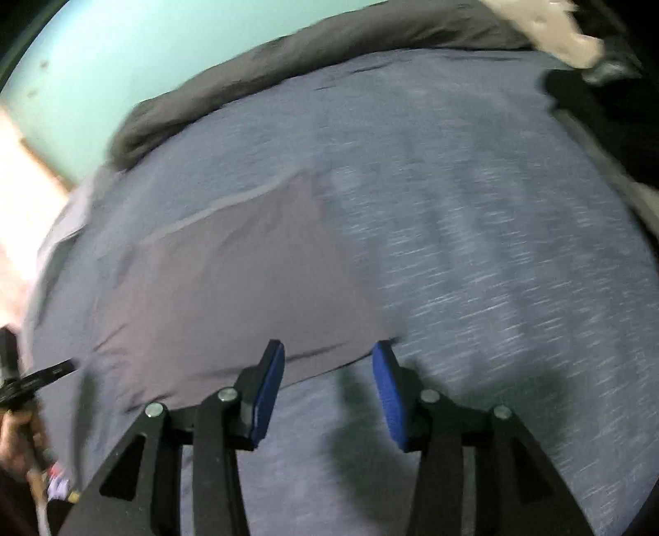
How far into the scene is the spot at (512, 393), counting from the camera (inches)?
Around 4.3 in.
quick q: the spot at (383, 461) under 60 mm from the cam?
nope
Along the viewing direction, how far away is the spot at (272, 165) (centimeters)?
Estimated at 32.1 cm.
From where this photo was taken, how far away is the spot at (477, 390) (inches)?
I'd say 4.7 in.
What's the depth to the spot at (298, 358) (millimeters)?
The spot at (298, 358) sits about 174 mm away.
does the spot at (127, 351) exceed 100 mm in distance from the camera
yep
